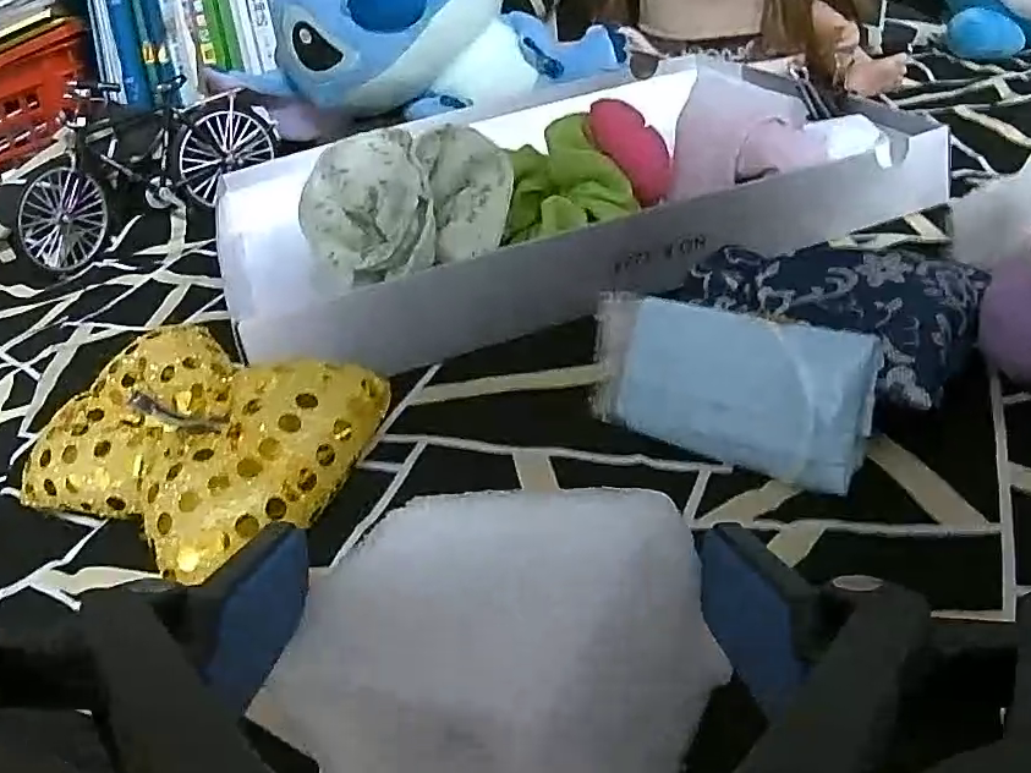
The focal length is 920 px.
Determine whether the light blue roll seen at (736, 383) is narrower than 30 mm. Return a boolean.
false
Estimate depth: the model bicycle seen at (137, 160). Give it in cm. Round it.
around 53 cm
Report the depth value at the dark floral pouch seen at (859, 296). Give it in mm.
around 251 mm
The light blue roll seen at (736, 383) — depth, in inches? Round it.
around 9 in
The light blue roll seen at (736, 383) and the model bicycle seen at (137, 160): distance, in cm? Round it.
around 43 cm
